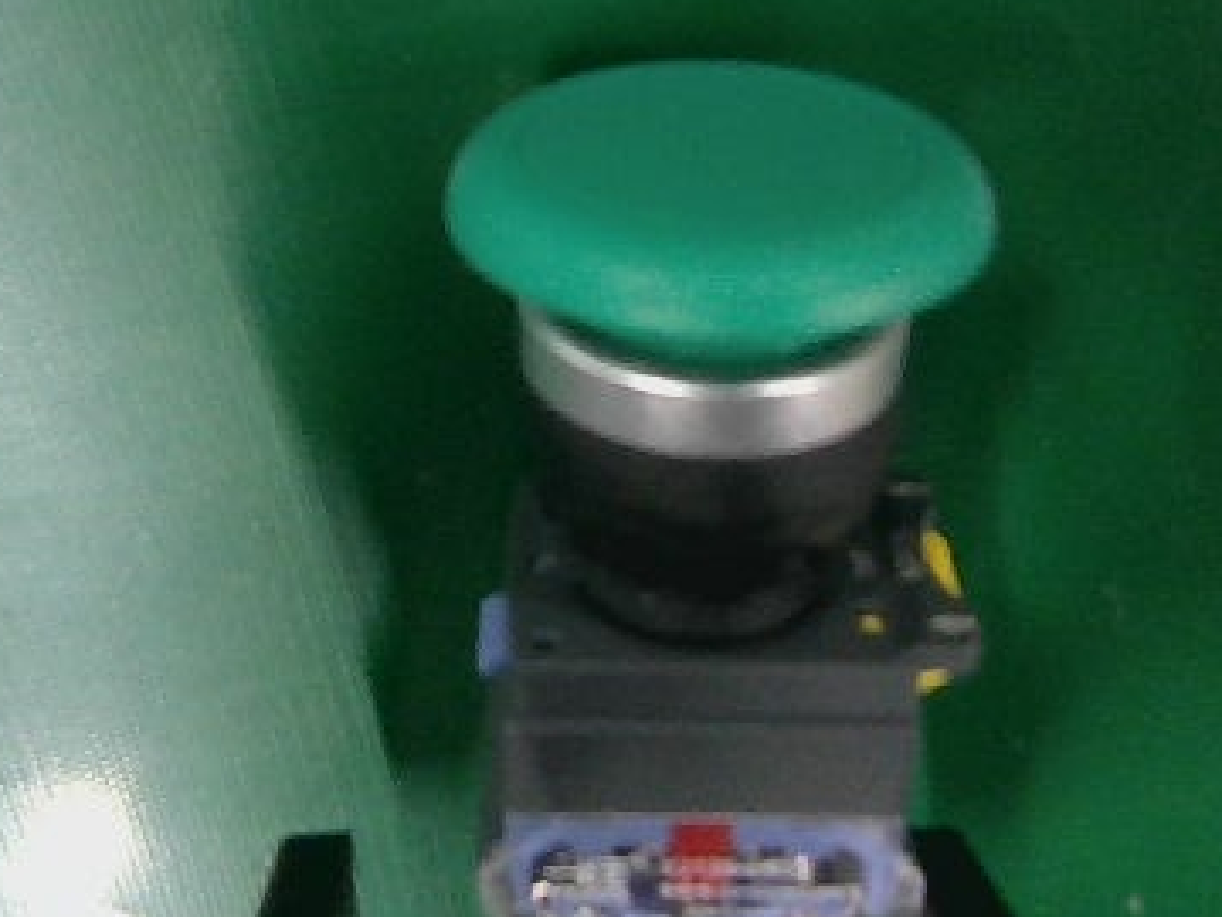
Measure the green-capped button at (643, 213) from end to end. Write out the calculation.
Physical size: about 3.9 cm
Edge pixels: (449, 213), (992, 213)
Size in the image = 992 - 449 = 543 px
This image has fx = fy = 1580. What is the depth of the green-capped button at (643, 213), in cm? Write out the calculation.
Distance from the camera = focal length * physical size / size in the image = 1580 * 3.9 / 543 = 11.3 cm
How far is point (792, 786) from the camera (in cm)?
11.7
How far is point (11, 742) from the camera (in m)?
0.157
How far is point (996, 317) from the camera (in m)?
0.137
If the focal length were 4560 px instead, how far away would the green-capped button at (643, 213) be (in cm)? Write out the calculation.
Distance from the camera = focal length * physical size / size in the image = 4560 * 3.9 / 543 = 32.8 cm
